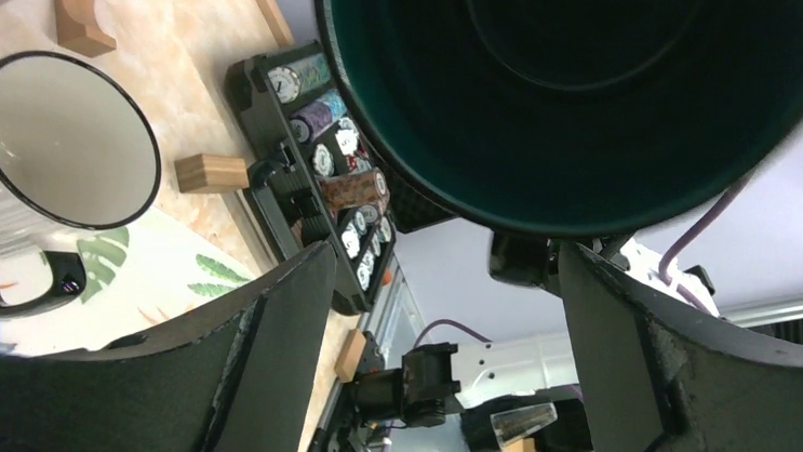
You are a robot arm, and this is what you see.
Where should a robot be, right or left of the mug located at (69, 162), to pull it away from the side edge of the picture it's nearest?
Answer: right
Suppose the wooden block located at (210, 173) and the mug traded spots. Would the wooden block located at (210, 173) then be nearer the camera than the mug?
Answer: yes
